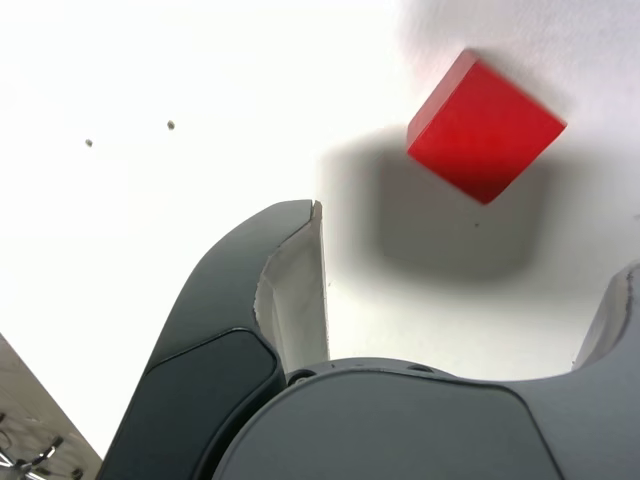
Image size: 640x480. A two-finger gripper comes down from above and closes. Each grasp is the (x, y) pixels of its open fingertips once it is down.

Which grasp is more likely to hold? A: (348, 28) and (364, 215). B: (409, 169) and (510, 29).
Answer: B

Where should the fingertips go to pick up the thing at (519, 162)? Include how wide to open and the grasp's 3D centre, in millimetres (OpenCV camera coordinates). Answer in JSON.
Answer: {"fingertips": [[400, 66], [538, 171]], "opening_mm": 77, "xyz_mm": [67, -52, 168]}

